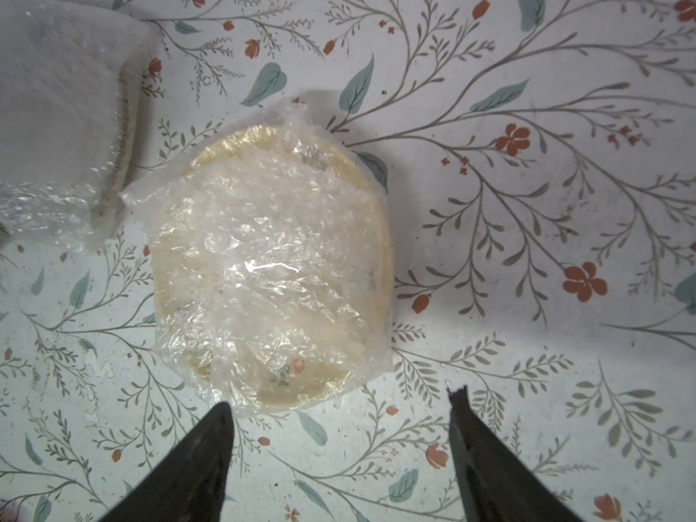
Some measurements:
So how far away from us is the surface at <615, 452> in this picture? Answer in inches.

~5.9 inches

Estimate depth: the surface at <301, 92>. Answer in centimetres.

~18.1 centimetres

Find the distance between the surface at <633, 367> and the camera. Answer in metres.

~0.147 metres

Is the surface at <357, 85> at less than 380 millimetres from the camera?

Yes

